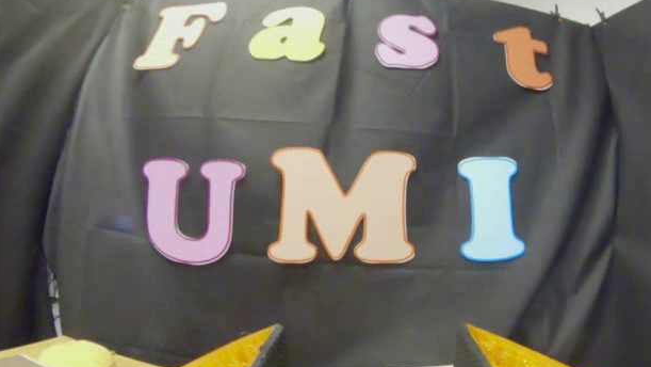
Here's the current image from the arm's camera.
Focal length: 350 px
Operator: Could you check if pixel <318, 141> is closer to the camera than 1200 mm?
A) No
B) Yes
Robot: B
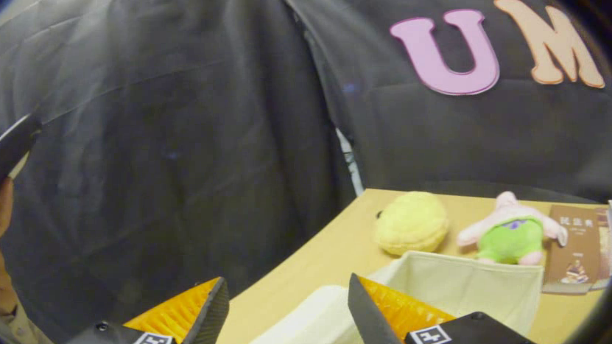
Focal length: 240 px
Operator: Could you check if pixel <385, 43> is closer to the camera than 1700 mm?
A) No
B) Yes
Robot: B
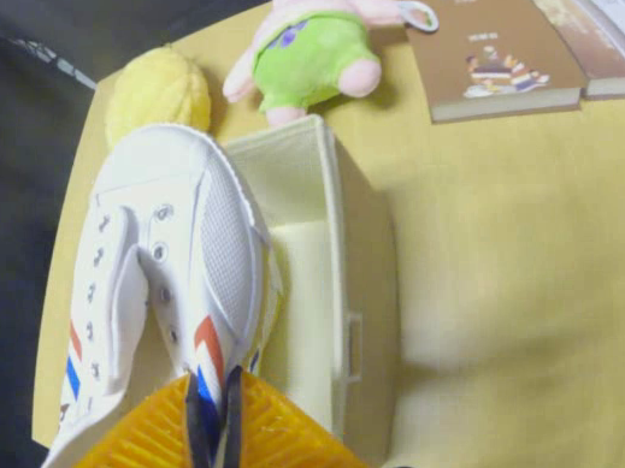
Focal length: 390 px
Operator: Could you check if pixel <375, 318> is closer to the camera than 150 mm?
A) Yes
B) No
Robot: B
